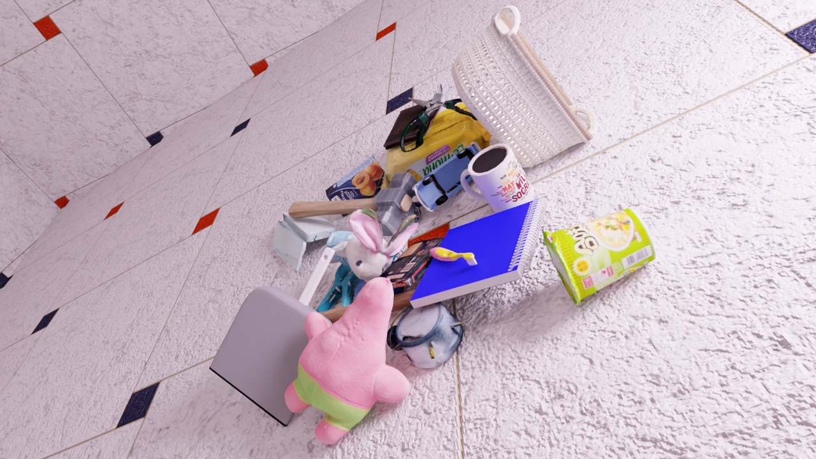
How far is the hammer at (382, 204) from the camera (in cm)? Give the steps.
Edges: (289, 215), (416, 180)
True size across the view ≈ 25.7 cm
Apparent size = √((416 − 289)² + (215 − 180)²) = 132 px
Focal length ≈ 580 px
Distance = focal length × true size / apparent size = 580 × 25.7 / 132 = 112.9 cm
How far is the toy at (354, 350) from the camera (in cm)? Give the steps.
Edges: (385, 278), (324, 443)
True size across the view ≈ 23.8 cm
Apparent size = √((385 − 324)² + (443 − 278)²) = 176 px
Distance = focal length × true size / apparent size = 580 × 23.8 / 176 = 78.4 cm
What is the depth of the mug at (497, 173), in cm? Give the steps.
Edges: (480, 151), (509, 208)
True size across the view ≈ 10.4 cm
Apparent size = √((509 − 480)² + (208 − 151)²) = 64 px
Distance = focal length × true size / apparent size = 580 × 10.4 / 64 = 94.2 cm
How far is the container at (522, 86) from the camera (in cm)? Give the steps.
Edges: (497, 12), (587, 142)
True size across the view ≈ 25.7 cm
Apparent size = √((587 − 497)² + (142 − 12)²) = 158 px
Distance = focal length × true size / apparent size = 580 × 25.7 / 158 = 94.3 cm
